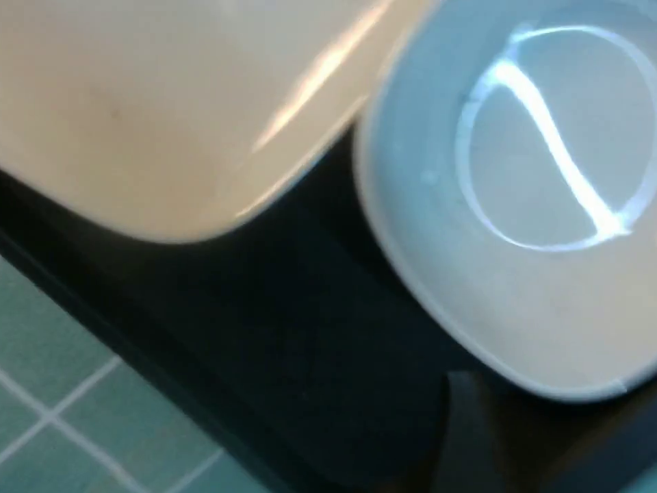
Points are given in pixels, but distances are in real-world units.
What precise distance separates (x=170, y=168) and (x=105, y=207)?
20mm

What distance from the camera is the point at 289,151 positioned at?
168mm

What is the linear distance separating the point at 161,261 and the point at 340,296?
2.14 inches

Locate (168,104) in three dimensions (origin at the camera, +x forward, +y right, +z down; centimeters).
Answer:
(17.1, -4.3, -3.8)

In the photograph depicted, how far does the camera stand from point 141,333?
0.189 metres

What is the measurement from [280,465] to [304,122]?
0.115 m

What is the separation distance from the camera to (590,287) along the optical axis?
195 mm

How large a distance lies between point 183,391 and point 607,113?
154 millimetres

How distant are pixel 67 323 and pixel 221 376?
4.8 cm

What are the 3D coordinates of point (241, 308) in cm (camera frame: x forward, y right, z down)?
(19.0, -2.6, 1.9)

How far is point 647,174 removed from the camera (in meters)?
0.189

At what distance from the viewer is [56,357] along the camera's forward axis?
0.623 ft

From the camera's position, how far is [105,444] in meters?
0.201

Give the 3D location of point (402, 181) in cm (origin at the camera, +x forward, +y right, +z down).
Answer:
(17.0, 2.0, -1.8)

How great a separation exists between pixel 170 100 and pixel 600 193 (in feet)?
0.427

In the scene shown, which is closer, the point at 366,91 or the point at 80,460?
the point at 366,91

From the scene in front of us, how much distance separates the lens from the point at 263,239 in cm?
18.4

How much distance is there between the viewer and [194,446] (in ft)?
0.668

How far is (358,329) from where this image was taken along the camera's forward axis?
0.197 metres

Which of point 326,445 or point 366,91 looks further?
point 326,445
